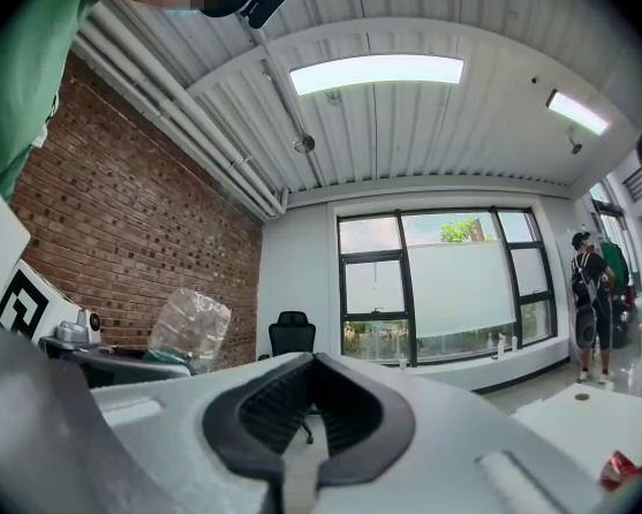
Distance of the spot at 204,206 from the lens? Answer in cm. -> 154.8 cm, roughly.
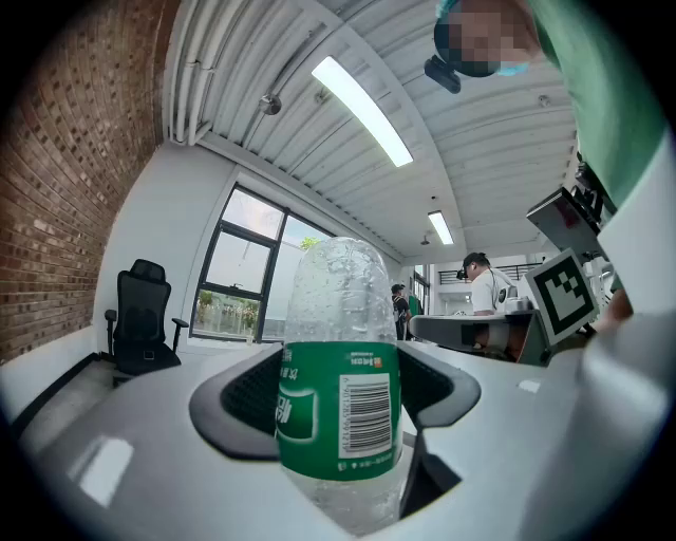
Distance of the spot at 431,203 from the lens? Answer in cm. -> 231.1 cm, roughly.
